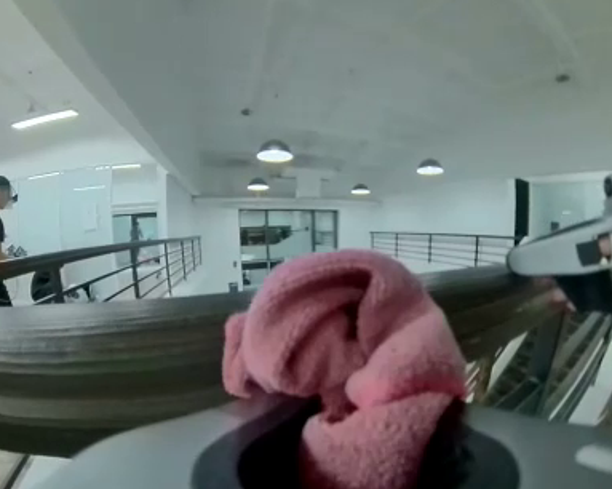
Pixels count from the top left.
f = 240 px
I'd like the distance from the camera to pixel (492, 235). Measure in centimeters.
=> Roughly 406.5 centimeters from the viewpoint.
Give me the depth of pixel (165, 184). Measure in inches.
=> The camera is 155.4 inches from pixel (165, 184).
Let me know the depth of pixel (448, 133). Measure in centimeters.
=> 481.5 centimeters from the camera.
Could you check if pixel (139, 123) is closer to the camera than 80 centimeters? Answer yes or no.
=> No.
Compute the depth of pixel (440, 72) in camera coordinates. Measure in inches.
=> Depth: 120.2 inches.
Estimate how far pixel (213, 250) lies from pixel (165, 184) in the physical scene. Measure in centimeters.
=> ~341.9 centimeters
